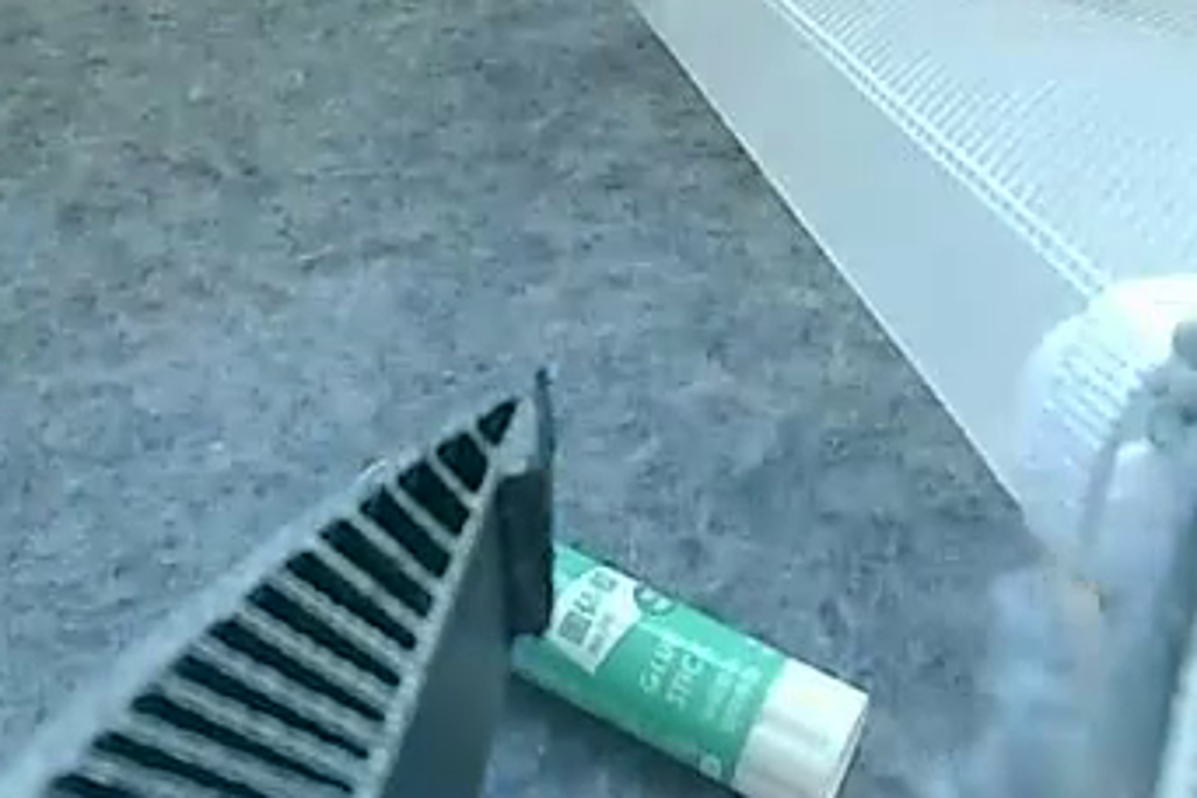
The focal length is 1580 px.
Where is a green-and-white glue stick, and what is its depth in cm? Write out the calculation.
Pixel: (722, 722)
Endpoints: (658, 747), (719, 625)
Apparent span = √((719 − 658)² + (747 − 625)²) = 136 px
True span ≈ 2.0 cm
Distance from the camera = focal length × true span ÷ apparent span = 1580 × 2.0 ÷ 136 = 23.2 cm
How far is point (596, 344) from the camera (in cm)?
30.1
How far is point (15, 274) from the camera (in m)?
0.317
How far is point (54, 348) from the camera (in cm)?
30.3
